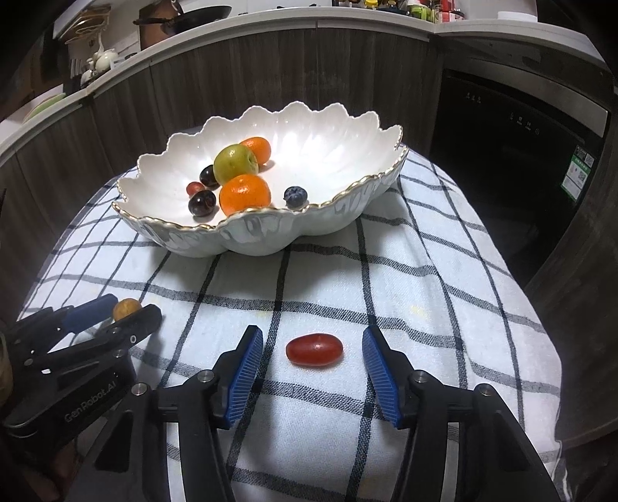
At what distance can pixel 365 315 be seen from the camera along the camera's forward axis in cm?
14.2

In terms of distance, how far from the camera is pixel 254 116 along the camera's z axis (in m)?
0.29

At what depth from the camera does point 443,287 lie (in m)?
0.14

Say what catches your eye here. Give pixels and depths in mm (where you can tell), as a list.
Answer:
- blueberry (296, 196): 203 mm
- black appliance (514, 155)
- blue-and-white checked cloth (406, 294): 148 mm
- red oval cherry tomato (314, 350): 118 mm

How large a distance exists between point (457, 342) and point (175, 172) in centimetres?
32.6

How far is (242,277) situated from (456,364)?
5.98 inches

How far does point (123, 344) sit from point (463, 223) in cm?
28.2

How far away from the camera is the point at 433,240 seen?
0.589 ft

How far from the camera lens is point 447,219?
0.20m

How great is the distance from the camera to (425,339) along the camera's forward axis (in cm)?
12.6

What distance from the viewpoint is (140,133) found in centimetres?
66.2

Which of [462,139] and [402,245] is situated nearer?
[402,245]

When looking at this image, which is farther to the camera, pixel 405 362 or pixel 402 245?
pixel 402 245

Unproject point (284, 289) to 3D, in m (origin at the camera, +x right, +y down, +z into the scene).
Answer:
(-0.019, 0.016, 0.161)

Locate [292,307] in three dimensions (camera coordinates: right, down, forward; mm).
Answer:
(-13, 27, 151)

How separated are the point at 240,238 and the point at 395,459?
0.464ft

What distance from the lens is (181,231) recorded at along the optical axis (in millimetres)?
114
